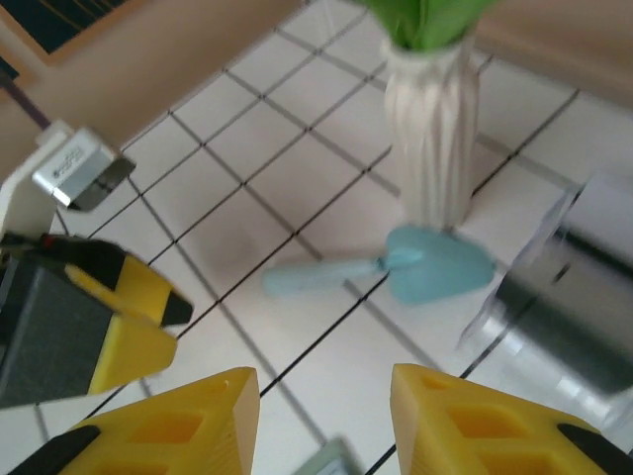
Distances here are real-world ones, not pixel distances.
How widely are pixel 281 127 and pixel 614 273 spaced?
36.7 centimetres

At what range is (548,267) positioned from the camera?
23.9 cm

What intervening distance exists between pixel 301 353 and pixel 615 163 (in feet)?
1.05

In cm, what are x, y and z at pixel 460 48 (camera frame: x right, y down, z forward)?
(7.4, -9.9, 19.9)

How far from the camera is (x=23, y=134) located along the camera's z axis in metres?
0.52

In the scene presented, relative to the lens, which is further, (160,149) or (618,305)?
(160,149)

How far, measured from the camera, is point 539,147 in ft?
1.20

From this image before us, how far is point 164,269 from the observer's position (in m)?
0.42

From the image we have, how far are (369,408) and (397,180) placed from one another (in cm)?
21.5

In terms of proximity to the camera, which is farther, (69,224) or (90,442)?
(69,224)

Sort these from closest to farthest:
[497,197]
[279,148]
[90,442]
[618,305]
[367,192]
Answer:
[90,442]
[618,305]
[497,197]
[367,192]
[279,148]

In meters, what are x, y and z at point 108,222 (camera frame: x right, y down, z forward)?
(-0.257, -0.024, 0.479)

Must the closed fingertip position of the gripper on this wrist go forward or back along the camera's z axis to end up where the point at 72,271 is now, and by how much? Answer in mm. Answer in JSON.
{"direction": "forward", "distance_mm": 79}

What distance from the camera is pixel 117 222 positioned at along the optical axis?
473mm

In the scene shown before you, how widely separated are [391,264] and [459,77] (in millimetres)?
155

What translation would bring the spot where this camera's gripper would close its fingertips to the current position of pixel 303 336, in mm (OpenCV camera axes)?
(-13, 49, 247)

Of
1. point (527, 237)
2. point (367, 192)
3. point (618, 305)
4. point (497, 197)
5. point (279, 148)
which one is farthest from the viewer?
point (279, 148)

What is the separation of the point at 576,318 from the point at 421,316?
0.12 m

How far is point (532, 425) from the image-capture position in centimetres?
6.2

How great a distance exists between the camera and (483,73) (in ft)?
1.41

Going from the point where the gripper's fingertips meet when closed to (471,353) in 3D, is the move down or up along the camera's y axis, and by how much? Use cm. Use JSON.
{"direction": "down", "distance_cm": 5.1}

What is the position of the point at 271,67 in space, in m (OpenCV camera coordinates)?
(-0.062, -0.240, 0.537)

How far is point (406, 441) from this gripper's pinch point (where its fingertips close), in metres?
0.02

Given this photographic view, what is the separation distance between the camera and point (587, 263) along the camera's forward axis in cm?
23.1

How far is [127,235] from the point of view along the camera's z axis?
0.46 meters

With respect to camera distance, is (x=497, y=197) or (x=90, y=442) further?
(x=497, y=197)

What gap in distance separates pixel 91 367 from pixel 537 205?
34.9 centimetres
